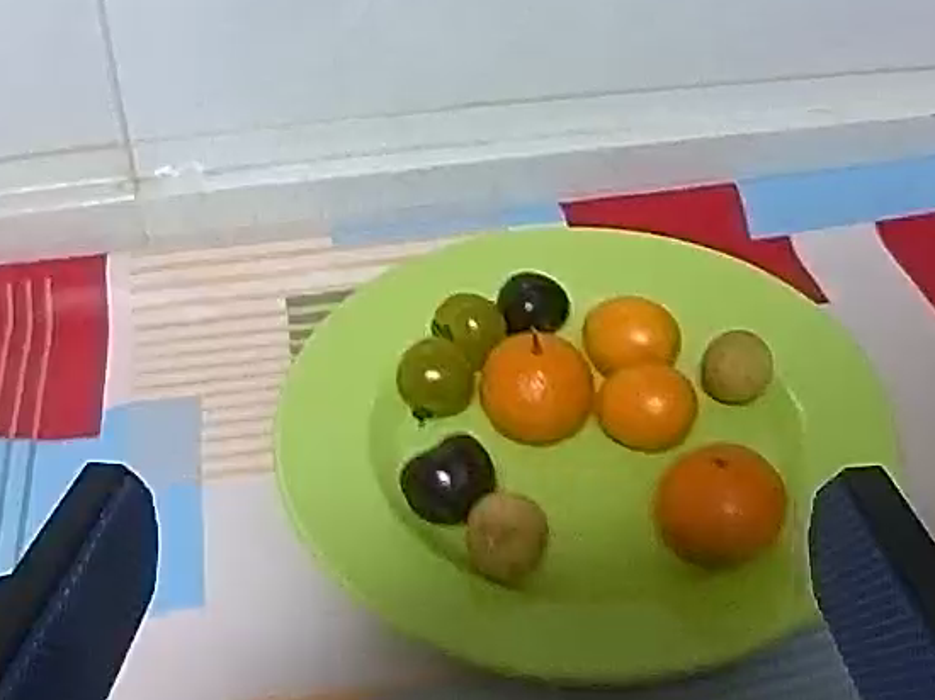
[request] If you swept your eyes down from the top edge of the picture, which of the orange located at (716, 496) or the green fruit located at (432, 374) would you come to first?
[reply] The green fruit.
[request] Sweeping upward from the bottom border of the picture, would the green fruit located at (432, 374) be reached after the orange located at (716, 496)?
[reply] Yes.
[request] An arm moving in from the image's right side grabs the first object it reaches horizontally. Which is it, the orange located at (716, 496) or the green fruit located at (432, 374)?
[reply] The orange.
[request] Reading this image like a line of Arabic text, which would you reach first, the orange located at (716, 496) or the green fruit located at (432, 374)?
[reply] The orange.
